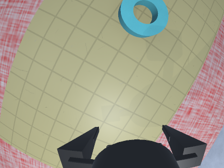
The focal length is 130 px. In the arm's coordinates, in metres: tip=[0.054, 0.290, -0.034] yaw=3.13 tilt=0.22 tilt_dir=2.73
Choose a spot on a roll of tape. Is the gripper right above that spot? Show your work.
Roll of tape: at (150, 4)
Going straight down, the gripper lands at: (125, 116)
Error right in the picture ≈ 0.034 m
Error up in the picture ≈ 0.154 m
Picture right, in the arm's axes = (cos(yaw), sin(yaw)) = (cos(3.13), sin(3.13)) = (-1.000, 0.012)
Picture up, in the arm's axes = (-sin(yaw), cos(yaw)) = (-0.012, -1.000)
Move = error right × picture right + error up × picture up = 0.034 × (-1.000, 0.012) + 0.154 × (-0.012, -1.000) = (-0.036, -0.154) m
Goal = tip + move = (0.054, 0.290) + (-0.036, -0.154) = (0.018, 0.136) m
Distance to move = √((-0.036)² + (-0.154)²) = 0.158 m
Lined up (within 0.02 m)? 0.158 ≥ 0.02, so no
